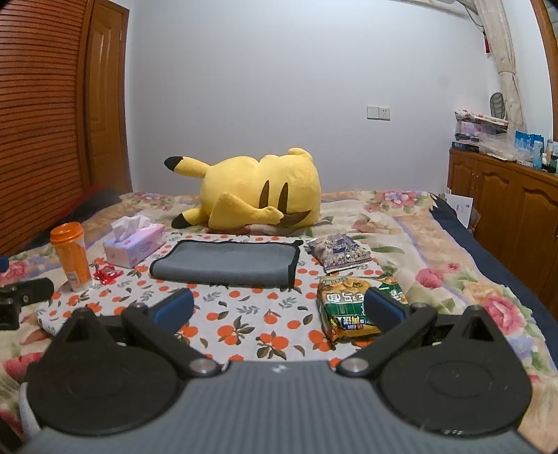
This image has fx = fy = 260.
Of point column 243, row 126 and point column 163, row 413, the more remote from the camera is point column 243, row 126.
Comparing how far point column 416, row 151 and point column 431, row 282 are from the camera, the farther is point column 416, row 151.
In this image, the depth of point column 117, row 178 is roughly 1.76 m.
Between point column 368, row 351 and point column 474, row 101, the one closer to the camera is point column 368, row 351.
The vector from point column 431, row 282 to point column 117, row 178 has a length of 2.15 m.
